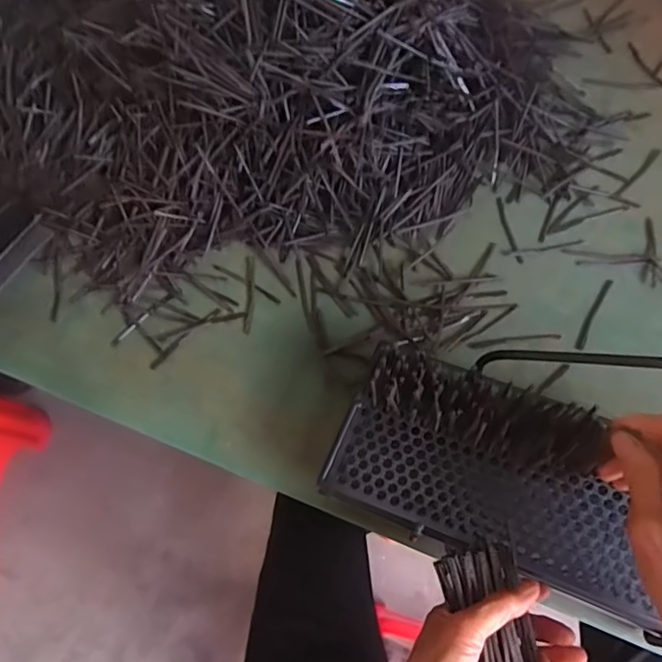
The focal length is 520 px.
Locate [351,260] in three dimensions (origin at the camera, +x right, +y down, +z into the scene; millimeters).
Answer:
(30, -79, 617)

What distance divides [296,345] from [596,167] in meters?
0.43

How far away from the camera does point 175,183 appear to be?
63.7 cm

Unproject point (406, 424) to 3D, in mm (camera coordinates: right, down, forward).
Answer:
(69, 84, 442)

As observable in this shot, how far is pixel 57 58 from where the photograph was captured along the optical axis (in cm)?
71.7

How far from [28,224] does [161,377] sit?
0.24m

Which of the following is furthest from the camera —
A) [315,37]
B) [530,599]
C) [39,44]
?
[39,44]

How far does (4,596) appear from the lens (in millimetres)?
1117

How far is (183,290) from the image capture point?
0.63m

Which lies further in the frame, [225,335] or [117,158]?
[117,158]

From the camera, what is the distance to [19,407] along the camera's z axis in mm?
1159

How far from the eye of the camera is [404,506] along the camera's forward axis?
411mm

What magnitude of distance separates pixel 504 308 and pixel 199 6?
1.515 ft

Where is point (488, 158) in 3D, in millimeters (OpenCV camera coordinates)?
(201, -212, 642)

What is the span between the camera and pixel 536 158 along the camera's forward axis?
62.9cm

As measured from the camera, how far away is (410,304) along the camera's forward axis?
578mm

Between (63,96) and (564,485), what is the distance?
0.74 m

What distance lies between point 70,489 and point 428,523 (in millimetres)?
1012

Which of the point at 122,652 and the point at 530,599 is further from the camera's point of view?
the point at 122,652

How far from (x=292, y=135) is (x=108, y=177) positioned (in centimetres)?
23.8

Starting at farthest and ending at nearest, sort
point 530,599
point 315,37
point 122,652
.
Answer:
point 122,652
point 315,37
point 530,599

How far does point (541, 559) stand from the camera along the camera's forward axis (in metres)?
0.39
